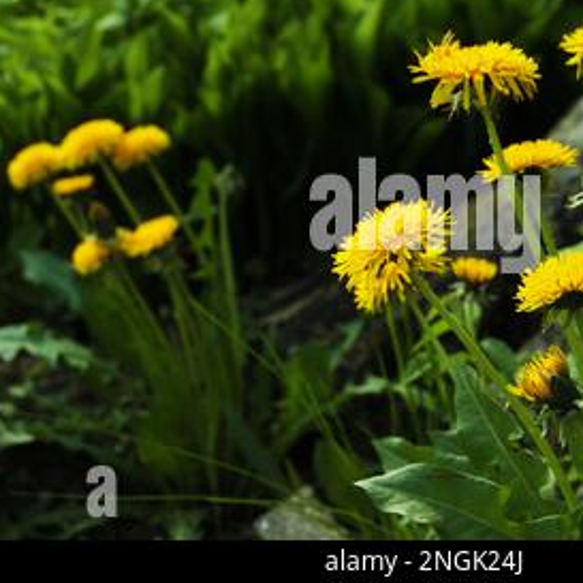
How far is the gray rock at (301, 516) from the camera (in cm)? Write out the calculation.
Endpoints: (255, 531), (348, 532)
True size ~ 4.4 cm
Size in the image = sqrt((348 - 255)**2 + (532 - 531)**2) = 93 px
Focal length ~ 2130 px
Distance from the camera = focal length * true size / size in the image = 2130 * 4.4 / 93 = 100.8 cm
